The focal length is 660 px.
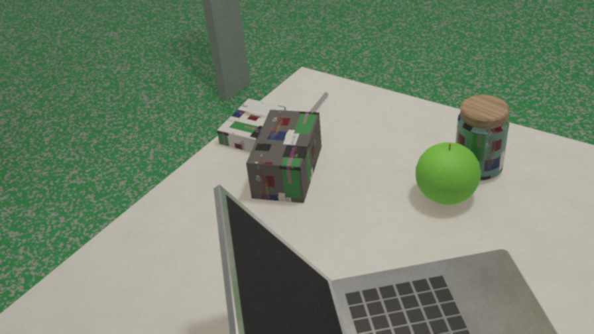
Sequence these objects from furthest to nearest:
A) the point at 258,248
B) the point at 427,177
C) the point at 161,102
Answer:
the point at 161,102 → the point at 427,177 → the point at 258,248

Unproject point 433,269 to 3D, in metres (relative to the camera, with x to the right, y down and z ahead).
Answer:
(0.154, 0.115, 0.740)

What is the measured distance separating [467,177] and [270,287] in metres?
0.323

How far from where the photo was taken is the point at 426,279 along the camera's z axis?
2.386 ft

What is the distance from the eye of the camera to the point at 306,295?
2.127 ft

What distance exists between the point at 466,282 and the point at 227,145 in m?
0.417

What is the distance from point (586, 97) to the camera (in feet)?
7.636

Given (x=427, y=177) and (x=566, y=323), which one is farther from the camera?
(x=427, y=177)

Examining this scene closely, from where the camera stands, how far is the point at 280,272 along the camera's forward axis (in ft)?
2.064

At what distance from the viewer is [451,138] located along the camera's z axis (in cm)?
94.9

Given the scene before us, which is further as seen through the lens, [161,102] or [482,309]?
[161,102]

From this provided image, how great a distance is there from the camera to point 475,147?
0.834 meters

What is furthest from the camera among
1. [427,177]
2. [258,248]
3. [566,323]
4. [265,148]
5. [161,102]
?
[161,102]

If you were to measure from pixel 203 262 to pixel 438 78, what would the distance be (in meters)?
1.884

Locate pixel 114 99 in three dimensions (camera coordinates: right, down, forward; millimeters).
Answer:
(-713, -263, 2565)

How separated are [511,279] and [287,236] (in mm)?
268

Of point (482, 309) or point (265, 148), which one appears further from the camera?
point (265, 148)

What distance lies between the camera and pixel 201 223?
848 mm

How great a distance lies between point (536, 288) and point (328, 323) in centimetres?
24.3

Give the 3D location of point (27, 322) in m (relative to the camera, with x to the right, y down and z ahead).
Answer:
(-0.304, 0.175, 0.741)

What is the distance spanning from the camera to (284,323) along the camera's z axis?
56.9 centimetres

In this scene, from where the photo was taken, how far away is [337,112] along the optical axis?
1024 millimetres

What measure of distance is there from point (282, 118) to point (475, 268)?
337 millimetres
